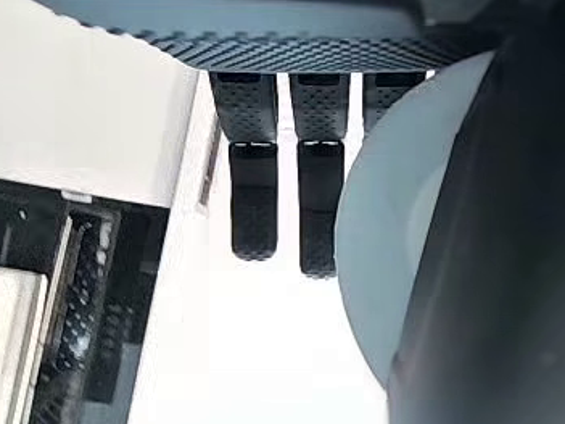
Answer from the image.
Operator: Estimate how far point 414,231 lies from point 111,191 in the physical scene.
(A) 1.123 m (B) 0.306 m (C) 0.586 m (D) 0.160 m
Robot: A
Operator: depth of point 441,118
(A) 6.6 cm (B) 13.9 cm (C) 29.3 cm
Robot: A
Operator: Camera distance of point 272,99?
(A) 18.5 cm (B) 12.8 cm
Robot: B
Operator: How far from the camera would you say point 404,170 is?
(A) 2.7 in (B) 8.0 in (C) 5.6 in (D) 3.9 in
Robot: A
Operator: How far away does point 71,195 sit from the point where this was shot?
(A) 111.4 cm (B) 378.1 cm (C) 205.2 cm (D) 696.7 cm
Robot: A
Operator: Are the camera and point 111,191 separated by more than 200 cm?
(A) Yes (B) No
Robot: B
